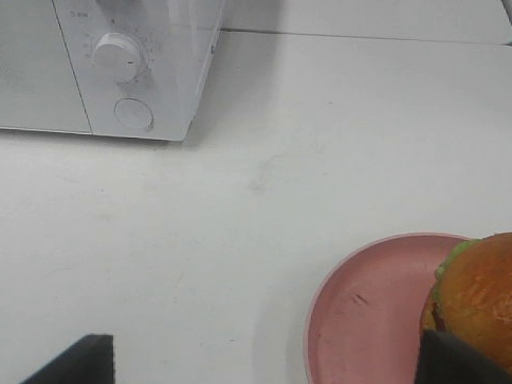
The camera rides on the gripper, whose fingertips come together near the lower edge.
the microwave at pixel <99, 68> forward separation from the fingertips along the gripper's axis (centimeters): 36.8
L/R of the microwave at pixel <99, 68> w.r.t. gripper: left
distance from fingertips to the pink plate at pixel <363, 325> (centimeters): 29.0
